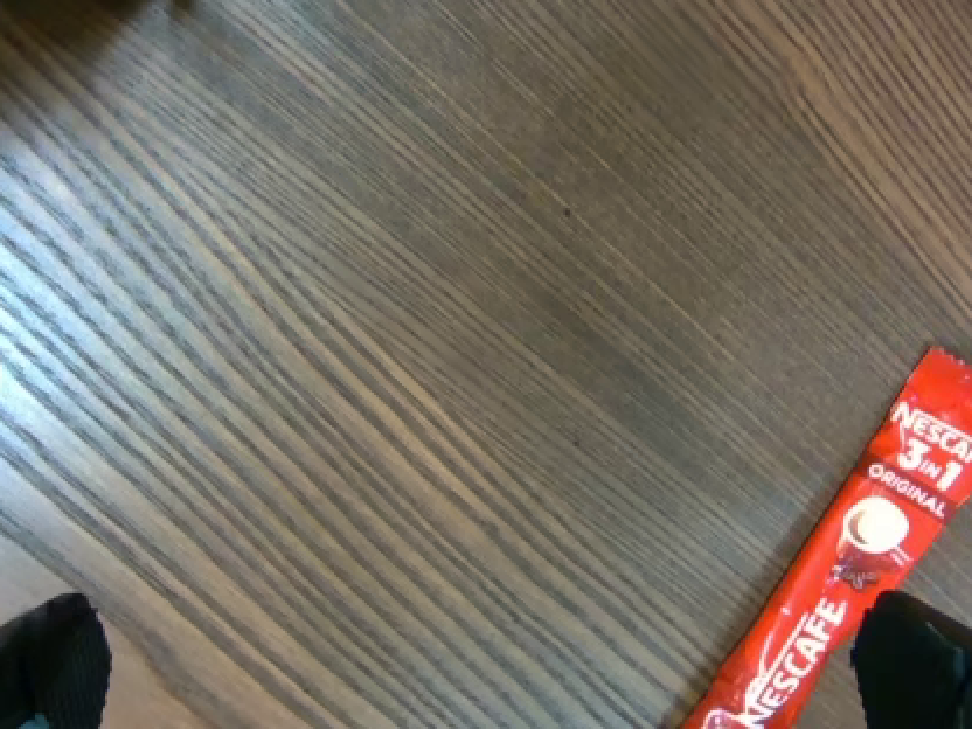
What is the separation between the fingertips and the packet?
7.2 inches

